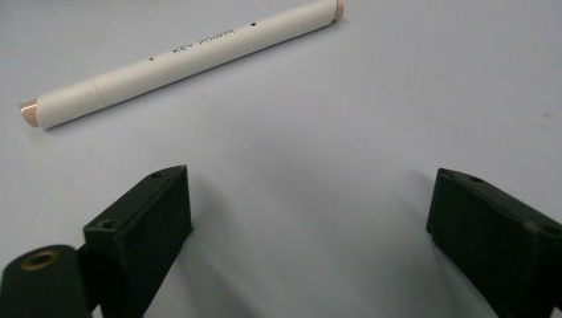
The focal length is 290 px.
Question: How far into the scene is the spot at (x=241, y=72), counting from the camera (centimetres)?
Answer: 13.4 centimetres

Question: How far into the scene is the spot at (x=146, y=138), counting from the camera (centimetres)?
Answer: 11.8 centimetres

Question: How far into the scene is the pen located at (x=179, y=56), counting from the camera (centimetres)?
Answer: 12.4 centimetres

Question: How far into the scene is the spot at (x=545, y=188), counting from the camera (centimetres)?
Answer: 10.9 centimetres

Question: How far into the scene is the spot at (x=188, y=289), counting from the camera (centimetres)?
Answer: 9.2 centimetres

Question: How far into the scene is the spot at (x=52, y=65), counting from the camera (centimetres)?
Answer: 13.5 centimetres

